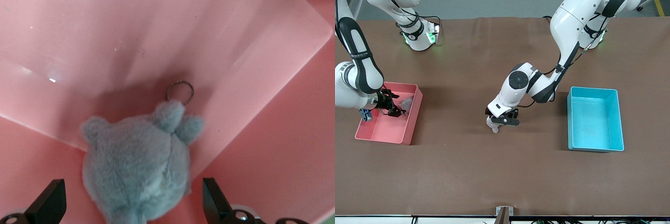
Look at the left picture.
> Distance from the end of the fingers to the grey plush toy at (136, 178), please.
Around 3 mm to the grey plush toy at (136, 178).
